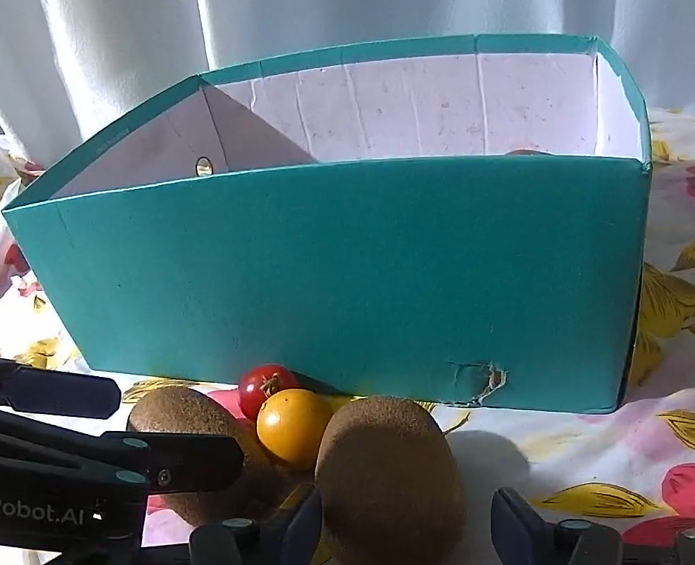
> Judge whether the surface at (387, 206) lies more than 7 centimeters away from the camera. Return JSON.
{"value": true}
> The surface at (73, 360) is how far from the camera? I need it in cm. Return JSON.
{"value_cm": 30.8}
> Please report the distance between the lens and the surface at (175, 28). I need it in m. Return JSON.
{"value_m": 0.449}
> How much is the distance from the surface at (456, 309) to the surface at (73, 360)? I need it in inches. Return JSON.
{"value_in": 9.5}
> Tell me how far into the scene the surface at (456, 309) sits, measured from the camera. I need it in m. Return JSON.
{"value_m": 0.189}
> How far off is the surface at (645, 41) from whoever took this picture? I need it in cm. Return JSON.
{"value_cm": 40.0}
